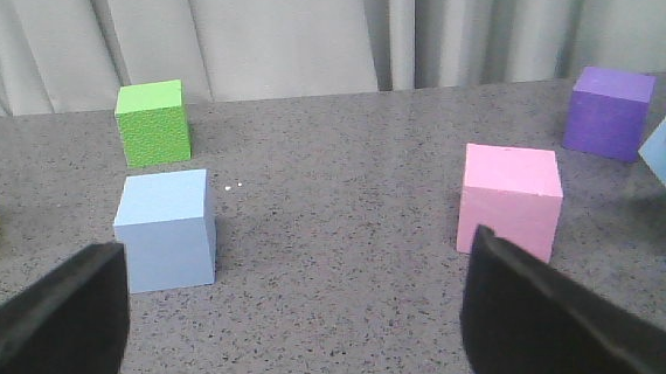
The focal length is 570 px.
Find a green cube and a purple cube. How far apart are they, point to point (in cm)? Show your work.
Green cube: at (150, 111), depth ≈ 53.0 cm
Purple cube: at (610, 102), depth ≈ 49.8 cm
Gap in the image plane ≈ 40.5 cm
Depth gap = 53.0 − 49.8 = 3.2 cm
Straight-line distance = √(gap in the image plane² + depth gap²) = √(40.5² + 3.2²) = 40.6 cm
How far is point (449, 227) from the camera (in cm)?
44.9
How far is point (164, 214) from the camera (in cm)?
38.4
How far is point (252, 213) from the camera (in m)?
0.482
